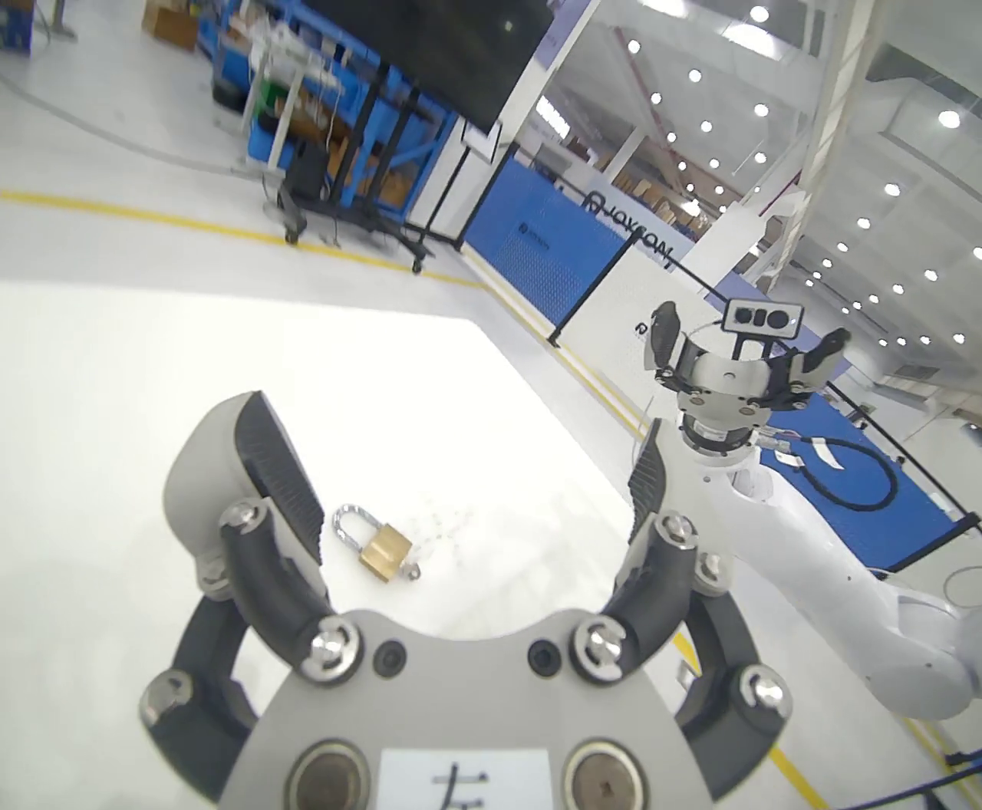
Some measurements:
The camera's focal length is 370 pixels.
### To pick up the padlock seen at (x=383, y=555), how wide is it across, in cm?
Around 4.2 centimetres.

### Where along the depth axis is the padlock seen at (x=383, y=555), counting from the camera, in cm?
Around 32.8 centimetres.

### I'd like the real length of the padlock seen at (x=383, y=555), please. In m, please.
Around 0.098 metres.

